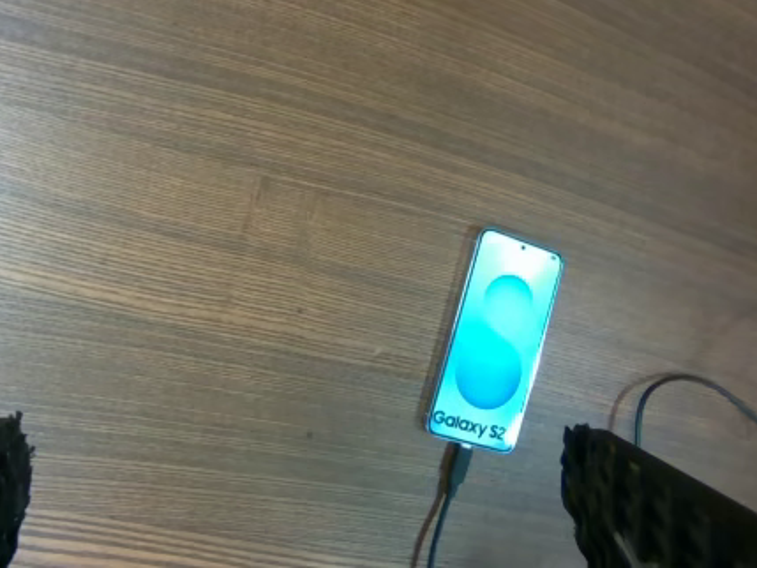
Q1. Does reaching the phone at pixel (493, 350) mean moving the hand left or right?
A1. Hmm, right.

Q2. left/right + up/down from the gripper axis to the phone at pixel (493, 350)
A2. Move the gripper 5.0 inches right and 6.4 inches down.

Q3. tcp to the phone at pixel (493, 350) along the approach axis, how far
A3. 10.0 inches.

